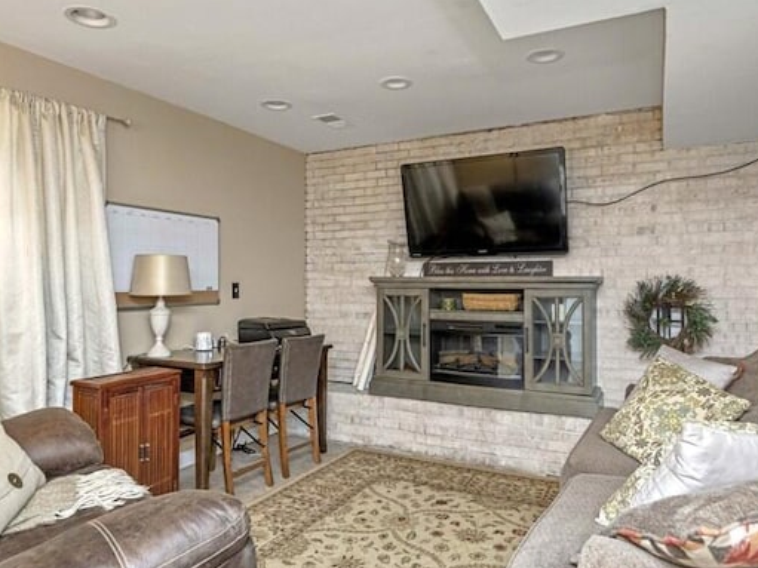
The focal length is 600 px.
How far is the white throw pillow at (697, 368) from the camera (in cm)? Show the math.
Edges: (655, 356), (735, 378)
Physical size ≈ 37.0 cm
Size in the image = sqrt((735 - 655)^2 + (378 - 356)^2) = 83 px
Distance = focal length * physical size / size in the image = 600 * 37.0 / 83 = 267.5 cm
